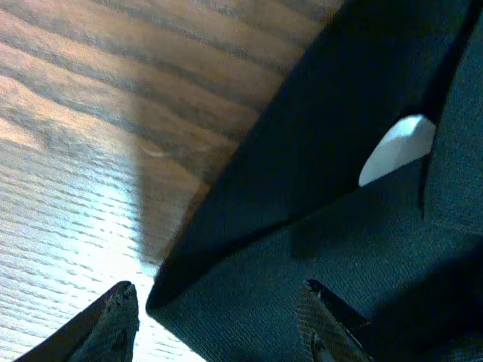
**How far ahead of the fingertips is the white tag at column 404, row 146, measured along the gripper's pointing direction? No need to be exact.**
1 inch

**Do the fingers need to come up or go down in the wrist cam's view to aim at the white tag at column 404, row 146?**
Up

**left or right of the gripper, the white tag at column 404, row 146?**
Right

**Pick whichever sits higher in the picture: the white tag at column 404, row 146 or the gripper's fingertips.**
The white tag at column 404, row 146

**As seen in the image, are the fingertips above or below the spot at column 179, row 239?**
Below

